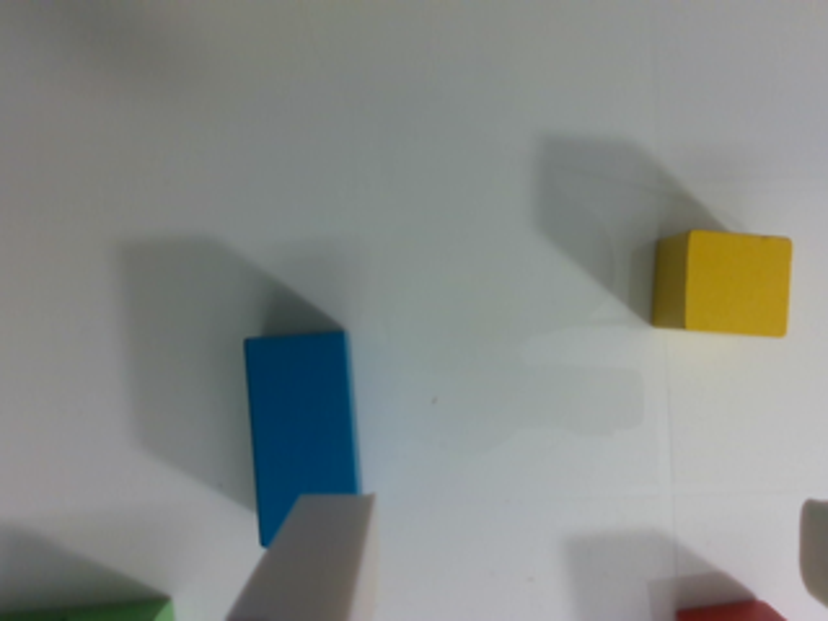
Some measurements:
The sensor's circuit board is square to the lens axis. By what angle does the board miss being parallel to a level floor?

Approx. 1°

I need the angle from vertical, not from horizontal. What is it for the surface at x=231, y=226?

Approx. 90°

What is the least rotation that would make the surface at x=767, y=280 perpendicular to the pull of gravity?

Approx. 0°

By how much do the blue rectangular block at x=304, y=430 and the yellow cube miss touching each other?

Approx. 9.2 centimetres

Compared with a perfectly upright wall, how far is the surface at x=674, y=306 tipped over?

Approx. 2°

